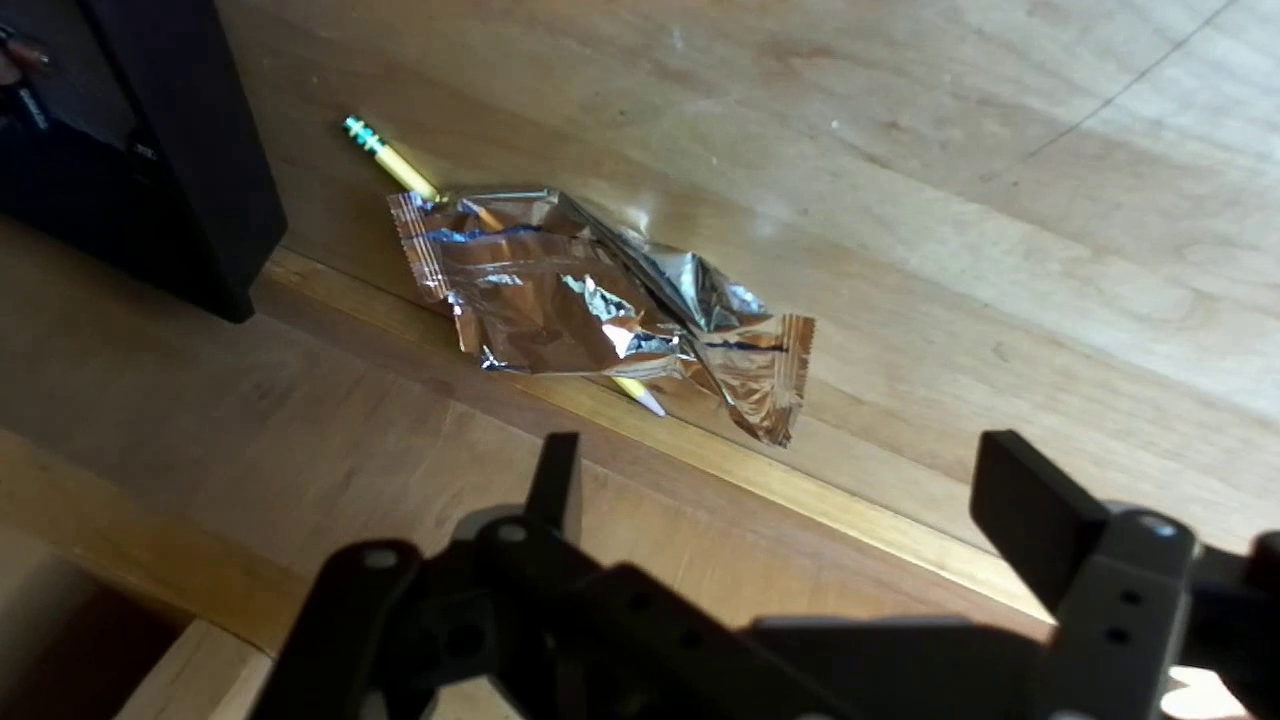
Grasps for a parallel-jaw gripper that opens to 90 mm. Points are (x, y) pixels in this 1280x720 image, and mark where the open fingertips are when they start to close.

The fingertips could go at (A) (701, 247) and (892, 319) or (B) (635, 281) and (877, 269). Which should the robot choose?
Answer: B

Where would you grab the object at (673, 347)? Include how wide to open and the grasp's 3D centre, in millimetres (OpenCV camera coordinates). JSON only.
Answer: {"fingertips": [[682, 390], [695, 223]], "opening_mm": 89, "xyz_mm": [16, -17, 262]}

